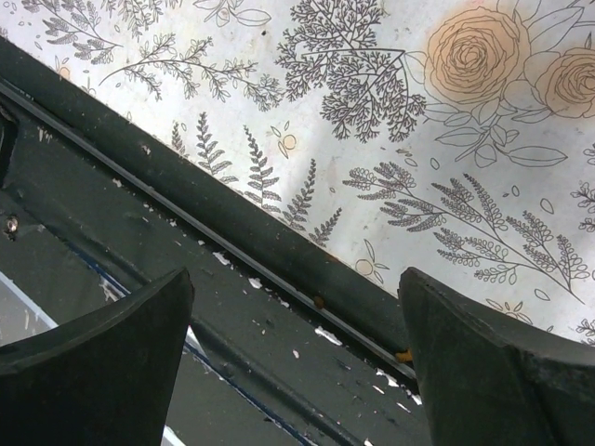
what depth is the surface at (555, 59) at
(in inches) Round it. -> 6
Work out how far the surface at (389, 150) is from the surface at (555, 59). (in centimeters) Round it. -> 7
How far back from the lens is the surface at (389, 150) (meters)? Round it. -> 0.19
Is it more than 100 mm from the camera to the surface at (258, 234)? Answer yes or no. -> Yes
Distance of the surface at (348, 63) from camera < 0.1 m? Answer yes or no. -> No
